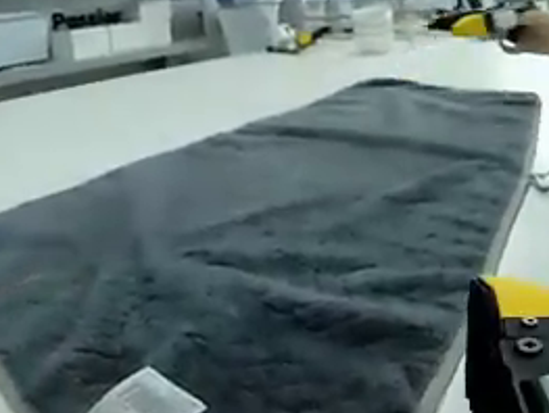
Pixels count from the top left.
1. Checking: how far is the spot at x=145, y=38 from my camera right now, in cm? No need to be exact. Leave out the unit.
237
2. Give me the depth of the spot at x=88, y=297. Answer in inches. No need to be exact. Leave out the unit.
8
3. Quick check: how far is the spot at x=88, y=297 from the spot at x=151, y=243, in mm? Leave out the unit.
65
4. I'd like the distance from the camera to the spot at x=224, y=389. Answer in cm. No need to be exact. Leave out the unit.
16
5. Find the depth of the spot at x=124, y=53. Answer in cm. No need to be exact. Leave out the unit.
220
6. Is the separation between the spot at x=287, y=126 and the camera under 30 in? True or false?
True.
